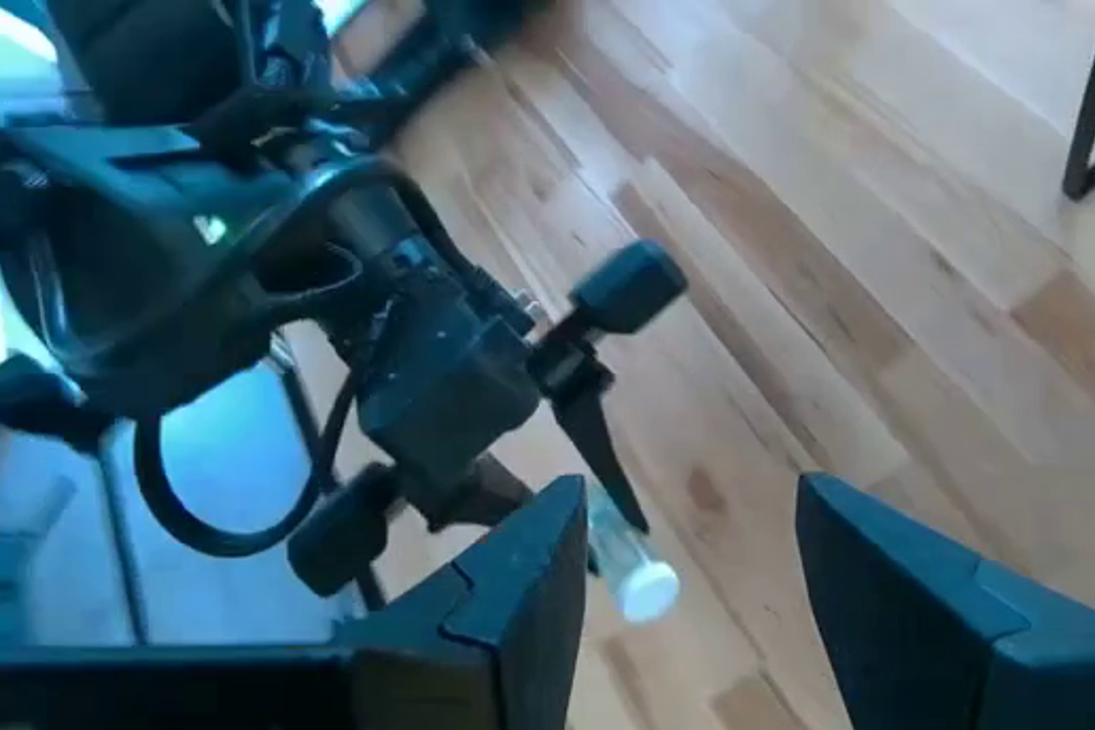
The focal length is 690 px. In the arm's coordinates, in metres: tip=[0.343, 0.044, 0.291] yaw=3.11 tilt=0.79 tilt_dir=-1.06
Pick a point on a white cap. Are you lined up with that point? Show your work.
White cap: at (646, 593)
Spot straight below the gripper: (918, 563)
Error right in the image ~ -0.097 m
Error up in the image ~ -0.015 m
Image right, in the arm's axes = (cos(yaw), sin(yaw)) = (cos(3.11), sin(3.11)) = (-1.000, 0.032)
Image up, in the arm's axes = (-sin(yaw), cos(yaw)) = (-0.032, -1.000)
Move = error right * image right + error up * image up = -0.097 * (-1.000, 0.032) + (-0.015) * (-0.032, -1.000) = (0.097, 0.012) m
Goal = tip + move = (0.343, 0.044) + (0.097, 0.012) = (0.440, 0.056) m
Distance to move = sqrt(0.097**2 + 0.012**2) = 0.098 m
Lined up (within 0.02 m)? 0.098 >= 0.02, so no
